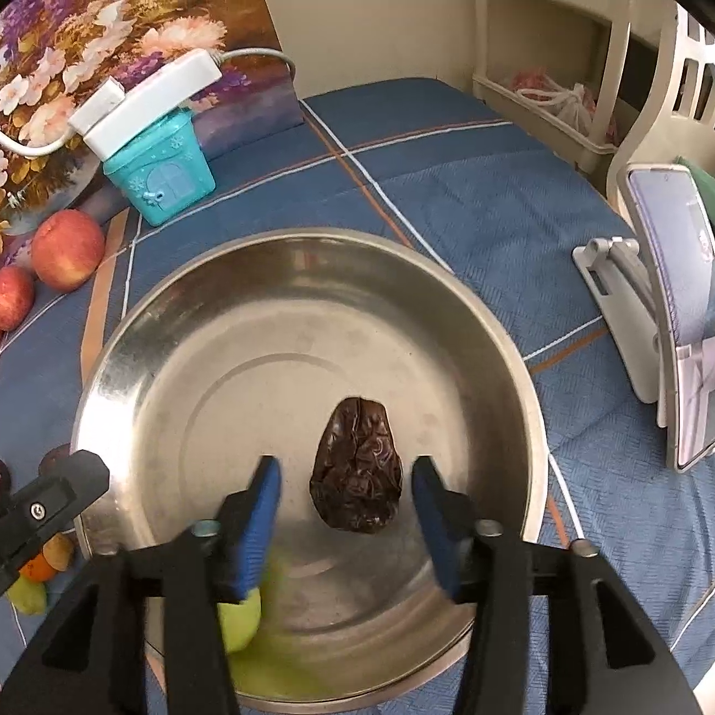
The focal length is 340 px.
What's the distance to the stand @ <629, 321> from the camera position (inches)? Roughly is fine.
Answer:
6 in
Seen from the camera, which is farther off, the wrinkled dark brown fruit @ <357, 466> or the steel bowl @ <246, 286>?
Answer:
The steel bowl
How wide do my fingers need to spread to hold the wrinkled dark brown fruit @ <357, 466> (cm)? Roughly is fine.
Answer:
3 cm
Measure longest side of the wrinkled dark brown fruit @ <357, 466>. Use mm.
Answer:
52 mm
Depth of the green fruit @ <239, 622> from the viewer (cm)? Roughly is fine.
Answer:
10 cm
